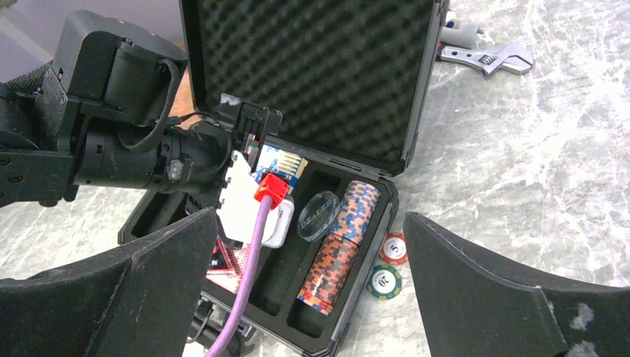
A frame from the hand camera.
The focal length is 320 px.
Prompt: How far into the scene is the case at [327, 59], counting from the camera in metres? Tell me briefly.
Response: I'd say 0.378 metres.

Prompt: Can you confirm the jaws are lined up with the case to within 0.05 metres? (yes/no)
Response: no

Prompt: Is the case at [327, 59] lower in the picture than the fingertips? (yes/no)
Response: No.

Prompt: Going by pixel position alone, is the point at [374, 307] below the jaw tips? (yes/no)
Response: Yes.

